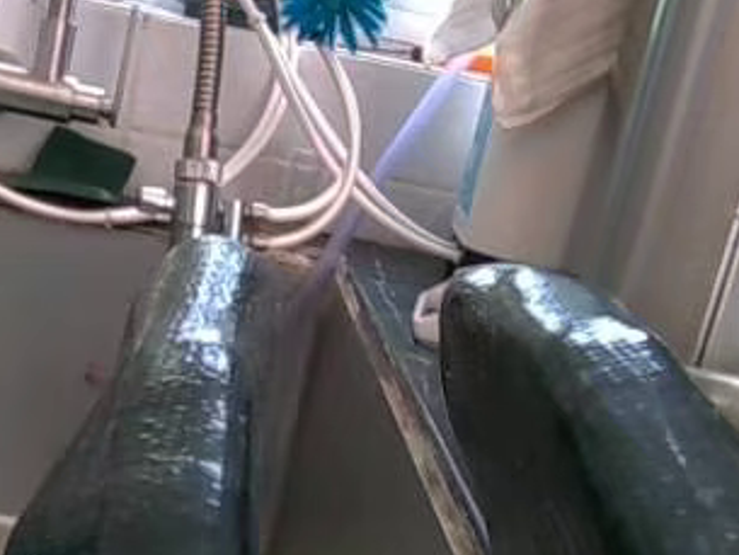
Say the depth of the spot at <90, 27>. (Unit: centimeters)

61.1 centimeters

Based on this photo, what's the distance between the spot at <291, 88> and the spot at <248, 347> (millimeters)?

522 millimeters

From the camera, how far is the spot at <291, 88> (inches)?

22.9 inches

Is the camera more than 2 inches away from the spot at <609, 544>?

yes

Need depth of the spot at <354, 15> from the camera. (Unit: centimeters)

50.9 centimeters

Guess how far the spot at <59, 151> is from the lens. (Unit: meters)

0.630 meters

